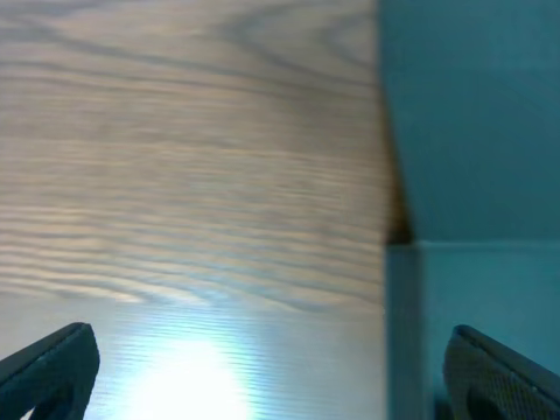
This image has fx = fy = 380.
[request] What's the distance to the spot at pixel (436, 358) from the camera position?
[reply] Roughly 0.331 meters.
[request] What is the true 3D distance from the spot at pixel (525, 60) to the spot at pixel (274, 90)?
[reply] Roughly 0.236 meters.
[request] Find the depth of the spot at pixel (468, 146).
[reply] Roughly 0.314 meters.
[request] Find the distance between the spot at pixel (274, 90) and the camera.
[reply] Roughly 0.349 meters.
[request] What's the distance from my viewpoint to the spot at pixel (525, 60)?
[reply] Roughly 0.357 meters.
